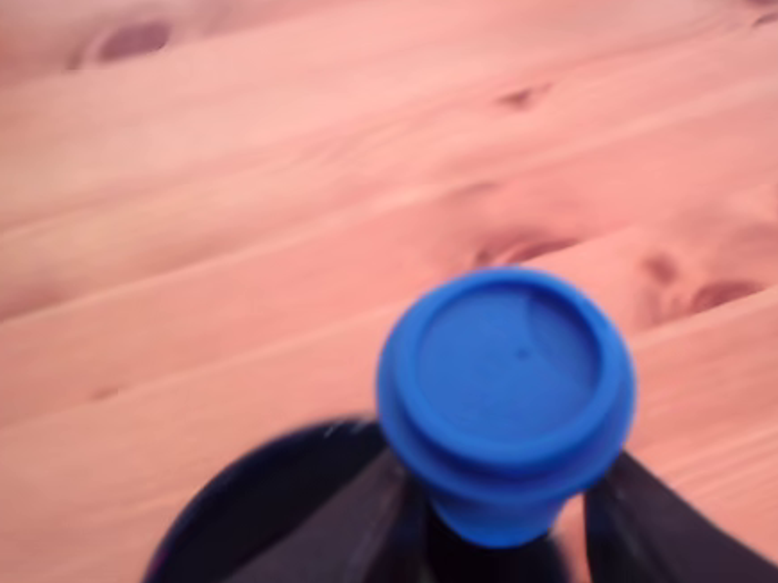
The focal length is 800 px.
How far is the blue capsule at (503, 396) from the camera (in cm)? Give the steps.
True span ≈ 3.5 cm
Edge pixels: (412, 306), (591, 484)
Span in pixels = √((591 − 412)² + (484 − 306)²) = 252 px
Depth = focal length × true span / span in pixels = 800 × 3.5 / 252 = 11.1 cm
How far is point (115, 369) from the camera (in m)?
0.291
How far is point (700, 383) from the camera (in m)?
0.283
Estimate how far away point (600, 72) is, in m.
0.387
